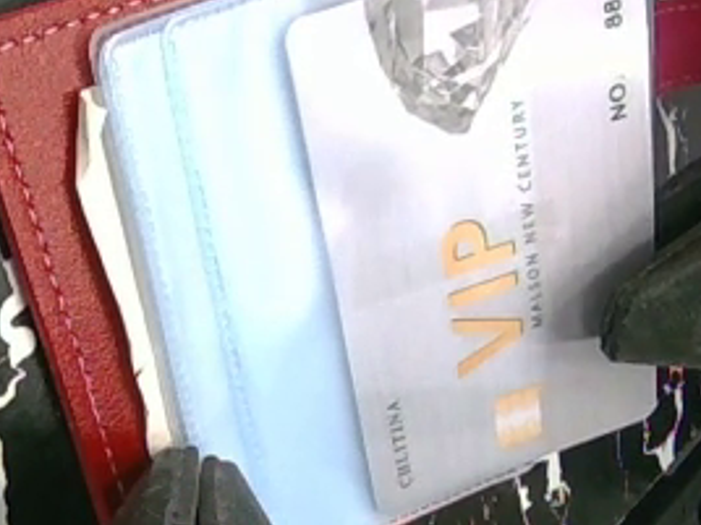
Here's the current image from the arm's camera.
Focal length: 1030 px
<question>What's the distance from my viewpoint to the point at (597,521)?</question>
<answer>approximately 0.273 m</answer>
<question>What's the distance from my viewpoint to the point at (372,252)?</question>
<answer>approximately 0.155 m</answer>
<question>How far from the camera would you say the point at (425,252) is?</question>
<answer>approximately 0.159 m</answer>
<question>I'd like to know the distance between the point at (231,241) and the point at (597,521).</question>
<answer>approximately 0.170 m</answer>
